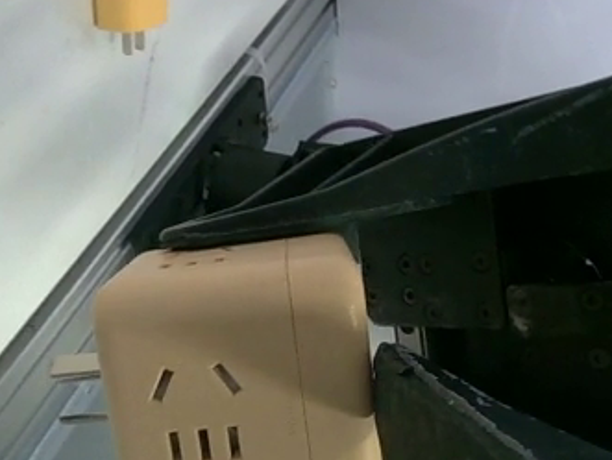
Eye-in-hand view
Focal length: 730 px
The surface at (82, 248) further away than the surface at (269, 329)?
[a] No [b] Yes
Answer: b
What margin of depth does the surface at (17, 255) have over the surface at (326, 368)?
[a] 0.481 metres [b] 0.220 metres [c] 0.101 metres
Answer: b
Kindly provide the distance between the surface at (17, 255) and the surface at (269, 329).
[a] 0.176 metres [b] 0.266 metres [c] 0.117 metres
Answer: b
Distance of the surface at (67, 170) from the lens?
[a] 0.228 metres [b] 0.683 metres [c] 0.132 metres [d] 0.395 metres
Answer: d
